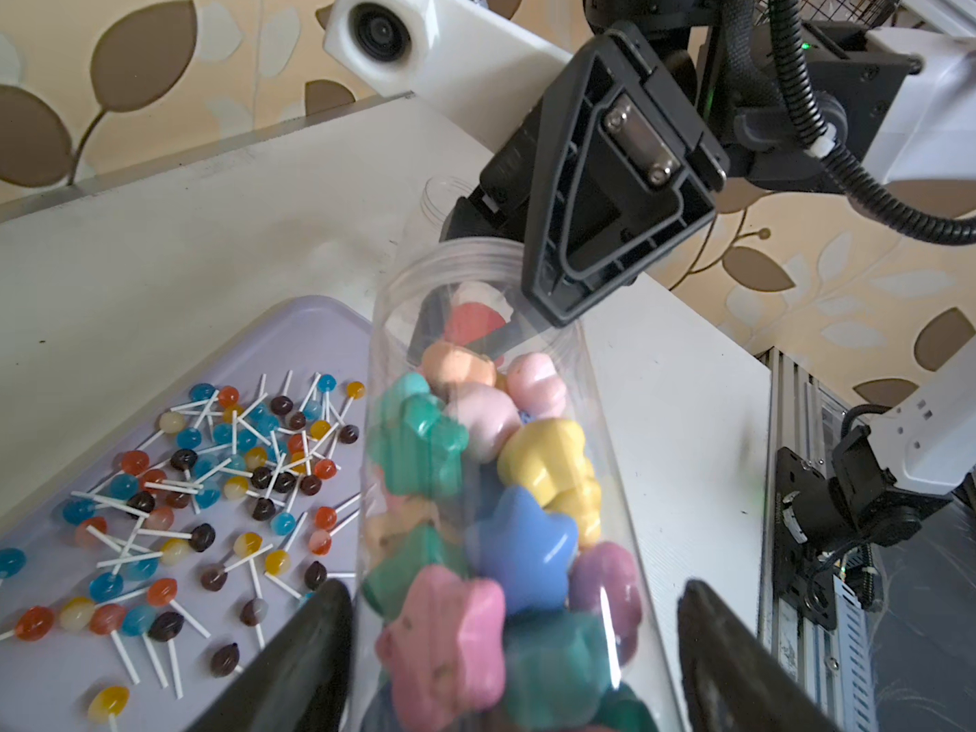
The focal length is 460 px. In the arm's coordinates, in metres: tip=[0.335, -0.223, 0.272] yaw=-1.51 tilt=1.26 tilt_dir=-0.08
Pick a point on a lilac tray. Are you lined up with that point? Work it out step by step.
Lilac tray: pixel (19, 689)
Where the gripper would land if lowered vertically: (517, 604)
Offset right in the picture ~ -0.161 m
Offset up in the picture ~ 0.014 m, after correcting for the viewing angle (in raw pixels, the point is below the landing spot)
Picture right, in the arm's axes = (cos(yaw), sin(yaw)) = (cos(-1.51), sin(-1.51)) = (0.061, -0.998)
Picture up, in the arm's axes = (-sin(yaw), cos(yaw)) = (0.998, 0.061)
Move = offset right * picture right + offset up * picture up = -0.161 * (0.061, -0.998) + 0.014 * (0.998, 0.061) = (0.004, 0.162) m
New position = tip + move = (0.335, -0.223) + (0.004, 0.162) = (0.339, -0.061) m
Distance to move = sqrt(0.004**2 + 0.162**2) = 0.162 m
Lined up (within 0.02 m)? 0.162 >= 0.02, so no
